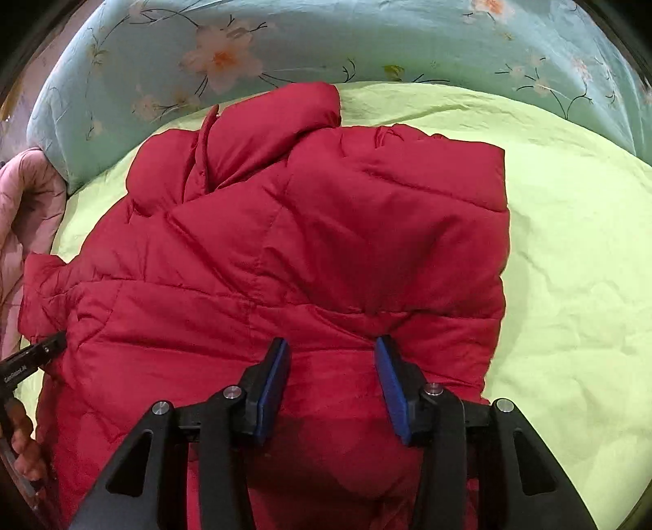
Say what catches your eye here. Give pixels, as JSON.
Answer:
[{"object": "teal floral quilt", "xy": [366, 36]}]

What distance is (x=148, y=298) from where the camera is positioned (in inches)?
4.57

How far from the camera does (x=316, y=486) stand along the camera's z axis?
7.0cm

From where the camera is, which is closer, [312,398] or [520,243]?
[312,398]

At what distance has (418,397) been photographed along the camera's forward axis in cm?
7.2

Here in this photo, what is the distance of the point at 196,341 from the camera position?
0.375 feet

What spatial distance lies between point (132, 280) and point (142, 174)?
0.544 feet

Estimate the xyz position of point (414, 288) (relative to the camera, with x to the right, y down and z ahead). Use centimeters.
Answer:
(3.7, 0.4, 10.8)

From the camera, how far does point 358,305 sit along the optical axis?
0.117 meters

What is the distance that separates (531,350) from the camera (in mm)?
103

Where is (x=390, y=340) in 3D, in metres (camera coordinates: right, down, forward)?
(0.027, 0.027, 0.106)

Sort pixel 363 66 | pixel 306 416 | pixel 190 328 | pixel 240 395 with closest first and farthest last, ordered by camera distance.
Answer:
pixel 240 395 → pixel 306 416 → pixel 190 328 → pixel 363 66

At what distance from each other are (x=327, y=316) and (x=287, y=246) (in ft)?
0.128

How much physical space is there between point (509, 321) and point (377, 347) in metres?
0.082

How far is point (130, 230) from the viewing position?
14.1 centimetres

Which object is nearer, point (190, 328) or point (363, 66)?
point (190, 328)

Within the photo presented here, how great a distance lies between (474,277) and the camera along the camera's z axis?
9.6 cm
